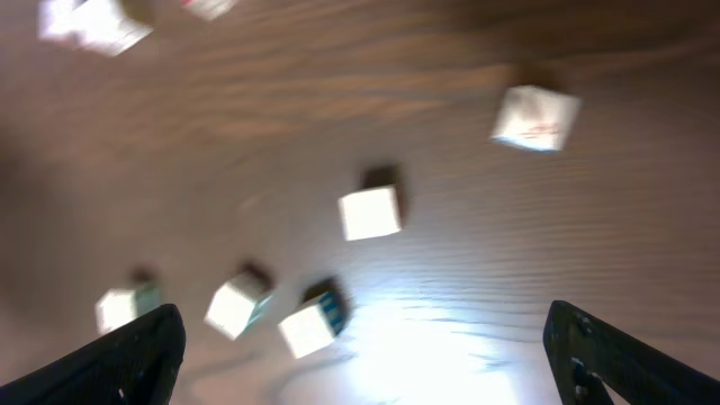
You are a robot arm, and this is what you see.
Which is nearer to us in this shot, pixel [349, 48] or pixel [30, 267]?
pixel [349, 48]
Which is nearer to us in this shot, pixel [372, 321] or pixel [546, 263]?
pixel [546, 263]
Which is nearer to us in this shot, pixel [17, 228] or pixel [469, 75]?
pixel [469, 75]
What's the camera depth reading for pixel [475, 80], in mm? A rough figure will do. Leave out the unit.
238
What is the Euclidean distance between pixel [349, 48] and pixel [372, 321], in mm? A rough figure will do. Leave out the unit.
199
